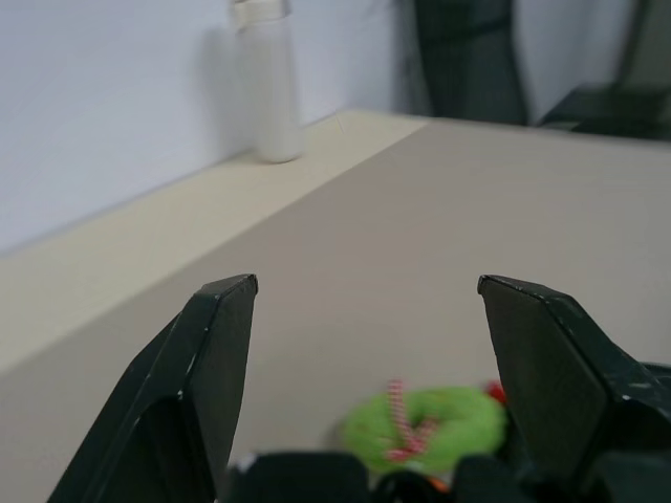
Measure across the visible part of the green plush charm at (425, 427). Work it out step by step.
Actual size ~ 8.1 cm
Opposite edges: (344, 426), (504, 429)
Size in pixels = sqrt((504 - 344)**2 + (429 - 426)**2) = 160 px
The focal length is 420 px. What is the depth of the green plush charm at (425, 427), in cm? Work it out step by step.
Distance = focal length * actual size / size in pixels = 420 * 8.1 / 160 = 21.3 cm
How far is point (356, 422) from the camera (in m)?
0.22
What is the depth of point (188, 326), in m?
0.07
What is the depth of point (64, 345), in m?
0.33
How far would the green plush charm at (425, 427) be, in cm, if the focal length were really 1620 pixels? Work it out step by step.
Distance = focal length * actual size / size in pixels = 1620 * 8.1 / 160 = 82.0 cm
